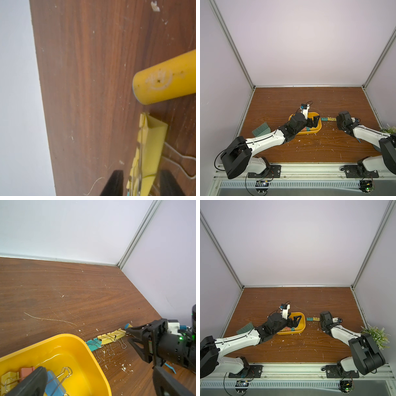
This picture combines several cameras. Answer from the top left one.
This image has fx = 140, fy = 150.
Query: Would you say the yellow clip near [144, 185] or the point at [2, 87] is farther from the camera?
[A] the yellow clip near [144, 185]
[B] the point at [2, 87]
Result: B
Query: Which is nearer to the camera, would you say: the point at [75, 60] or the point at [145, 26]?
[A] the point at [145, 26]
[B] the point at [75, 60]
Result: A
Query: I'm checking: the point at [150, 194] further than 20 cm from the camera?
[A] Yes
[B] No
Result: B
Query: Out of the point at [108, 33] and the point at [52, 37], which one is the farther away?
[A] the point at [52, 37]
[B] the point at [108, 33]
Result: A
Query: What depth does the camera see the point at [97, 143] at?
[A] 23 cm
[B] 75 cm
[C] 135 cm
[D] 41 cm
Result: A
